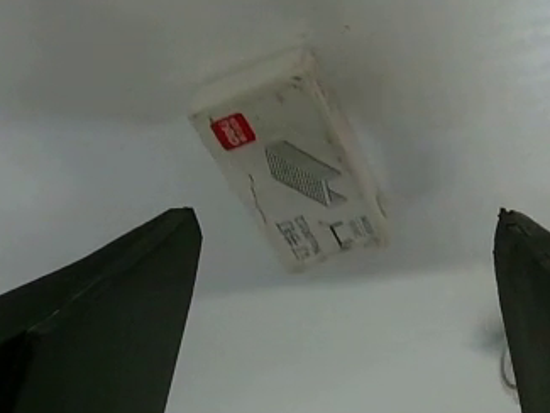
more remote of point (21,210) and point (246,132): point (21,210)
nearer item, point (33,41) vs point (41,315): point (41,315)
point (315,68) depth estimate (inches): 6.1
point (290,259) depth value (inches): 7.0
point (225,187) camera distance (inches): 7.3
